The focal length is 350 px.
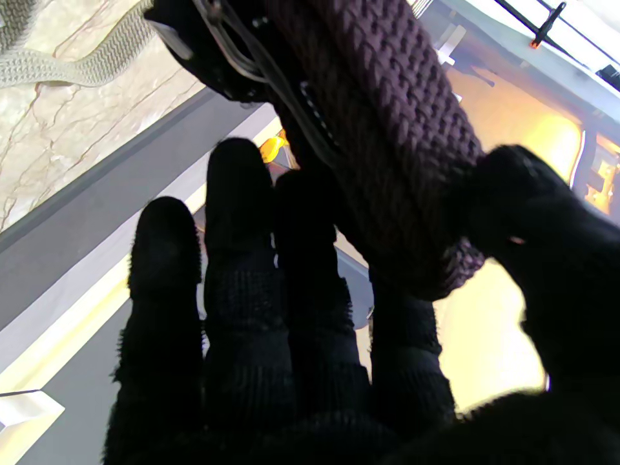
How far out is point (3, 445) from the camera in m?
0.298

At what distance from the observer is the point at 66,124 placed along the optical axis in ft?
1.181

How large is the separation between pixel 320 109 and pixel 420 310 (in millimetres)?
71

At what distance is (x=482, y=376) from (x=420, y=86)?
1.522ft

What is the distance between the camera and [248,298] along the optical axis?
3.48 inches

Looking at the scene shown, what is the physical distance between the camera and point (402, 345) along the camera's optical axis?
0.113 m

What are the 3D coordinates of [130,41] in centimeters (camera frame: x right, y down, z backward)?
(-16.8, -17.9, -32.9)

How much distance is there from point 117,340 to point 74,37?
28.2cm

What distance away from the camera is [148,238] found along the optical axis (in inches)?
4.26

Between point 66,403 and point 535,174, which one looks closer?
point 535,174

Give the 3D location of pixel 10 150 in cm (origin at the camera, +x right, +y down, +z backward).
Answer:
(-27.3, -7.5, -32.0)

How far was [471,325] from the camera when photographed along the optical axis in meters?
0.477

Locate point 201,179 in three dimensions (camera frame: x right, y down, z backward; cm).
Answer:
(-14.6, -7.2, -47.5)

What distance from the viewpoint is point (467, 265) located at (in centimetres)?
9.0

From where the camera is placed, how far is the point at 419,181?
0.277 ft

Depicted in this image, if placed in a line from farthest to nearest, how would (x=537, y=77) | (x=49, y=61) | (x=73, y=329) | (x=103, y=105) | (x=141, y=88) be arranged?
1. (x=537, y=77)
2. (x=141, y=88)
3. (x=103, y=105)
4. (x=73, y=329)
5. (x=49, y=61)

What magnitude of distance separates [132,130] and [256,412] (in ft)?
1.581

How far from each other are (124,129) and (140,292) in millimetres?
420

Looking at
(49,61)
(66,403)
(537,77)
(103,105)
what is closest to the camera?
(49,61)

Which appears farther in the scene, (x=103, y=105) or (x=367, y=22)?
(x=103, y=105)

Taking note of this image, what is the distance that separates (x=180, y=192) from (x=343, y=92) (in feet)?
1.343

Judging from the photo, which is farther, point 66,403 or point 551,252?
point 66,403

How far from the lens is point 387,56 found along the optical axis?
0.084 metres
